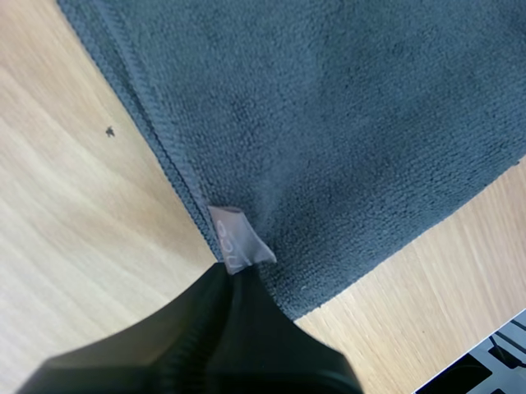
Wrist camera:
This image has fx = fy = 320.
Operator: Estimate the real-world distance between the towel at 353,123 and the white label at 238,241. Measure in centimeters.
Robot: 7.4 cm
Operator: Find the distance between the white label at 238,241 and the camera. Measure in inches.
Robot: 5.2 in
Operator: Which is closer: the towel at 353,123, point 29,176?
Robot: Point 29,176
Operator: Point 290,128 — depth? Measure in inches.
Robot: 5.5 in
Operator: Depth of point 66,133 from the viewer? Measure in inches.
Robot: 4.5 in
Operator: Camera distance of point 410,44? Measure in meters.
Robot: 0.145 m
